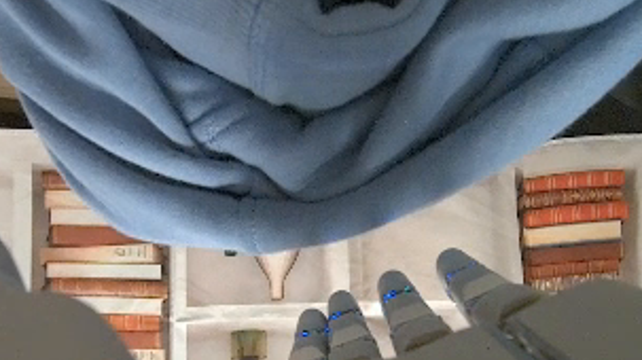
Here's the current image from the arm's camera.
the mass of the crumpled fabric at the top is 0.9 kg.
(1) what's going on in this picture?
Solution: a big blue piece of clothing hangs down over a pale background showing shelves of books, with grey robot fingers at the bottom.
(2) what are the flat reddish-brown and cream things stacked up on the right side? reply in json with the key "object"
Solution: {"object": "books"}
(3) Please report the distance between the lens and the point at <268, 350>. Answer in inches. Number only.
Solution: 20.1
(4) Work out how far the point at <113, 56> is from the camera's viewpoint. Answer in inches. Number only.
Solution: 6.1
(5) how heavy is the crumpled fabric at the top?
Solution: it has a mass of 0.9 kg.
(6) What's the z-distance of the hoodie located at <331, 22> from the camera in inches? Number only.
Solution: 5.3
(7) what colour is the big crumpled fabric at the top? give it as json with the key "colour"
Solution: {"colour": "blue"}
